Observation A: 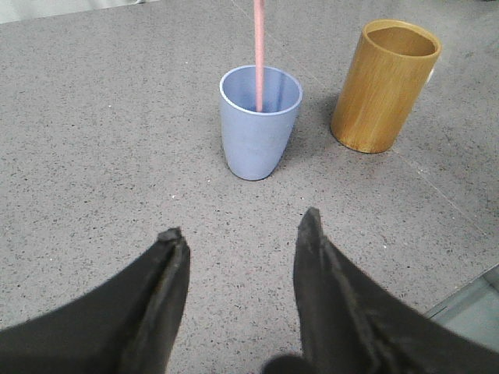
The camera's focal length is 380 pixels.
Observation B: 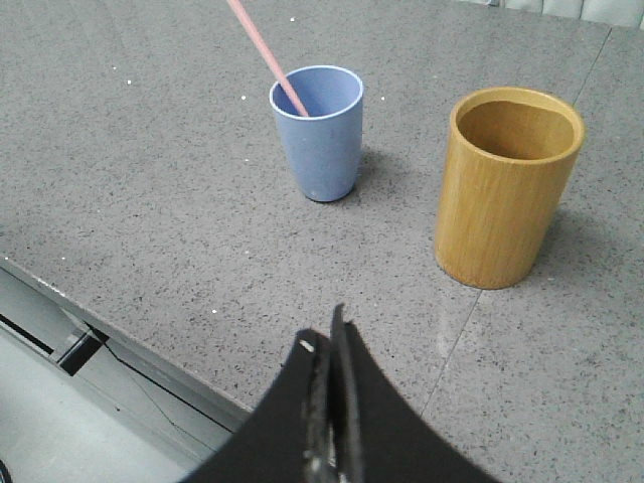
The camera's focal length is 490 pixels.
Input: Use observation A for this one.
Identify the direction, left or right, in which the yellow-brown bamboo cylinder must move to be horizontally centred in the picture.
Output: Left
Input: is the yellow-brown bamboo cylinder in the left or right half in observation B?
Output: Right
